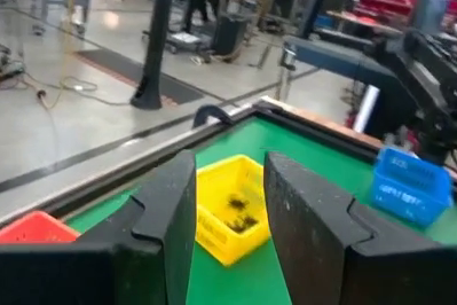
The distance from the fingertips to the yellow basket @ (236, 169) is 42 cm.
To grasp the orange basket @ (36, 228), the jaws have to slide left.
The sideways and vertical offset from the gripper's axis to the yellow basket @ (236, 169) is 4 cm right and 21 cm down.
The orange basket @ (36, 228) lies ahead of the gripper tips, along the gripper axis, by 18 cm.
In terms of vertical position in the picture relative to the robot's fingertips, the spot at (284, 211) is further down.
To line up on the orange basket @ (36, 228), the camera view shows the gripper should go down.
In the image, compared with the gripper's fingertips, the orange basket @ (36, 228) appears lower.
